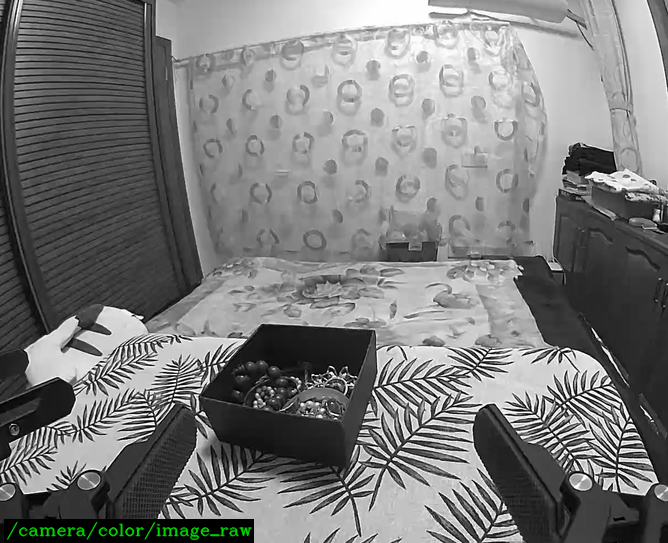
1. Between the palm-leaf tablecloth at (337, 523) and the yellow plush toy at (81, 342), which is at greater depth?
the yellow plush toy
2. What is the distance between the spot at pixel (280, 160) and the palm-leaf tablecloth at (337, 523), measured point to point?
about 2.142 meters
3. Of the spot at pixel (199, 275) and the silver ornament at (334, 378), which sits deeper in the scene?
the spot at pixel (199, 275)
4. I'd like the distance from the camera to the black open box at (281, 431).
about 0.241 meters
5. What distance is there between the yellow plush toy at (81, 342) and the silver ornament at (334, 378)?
about 0.648 meters
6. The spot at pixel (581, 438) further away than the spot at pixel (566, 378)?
nope
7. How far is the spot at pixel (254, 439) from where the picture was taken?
about 0.256 meters
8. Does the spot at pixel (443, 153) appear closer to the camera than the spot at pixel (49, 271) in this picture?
nope
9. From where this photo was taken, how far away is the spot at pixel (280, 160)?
about 2.109 meters
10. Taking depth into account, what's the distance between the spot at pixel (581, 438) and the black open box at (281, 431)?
about 0.264 meters
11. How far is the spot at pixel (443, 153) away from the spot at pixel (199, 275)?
about 1.806 meters
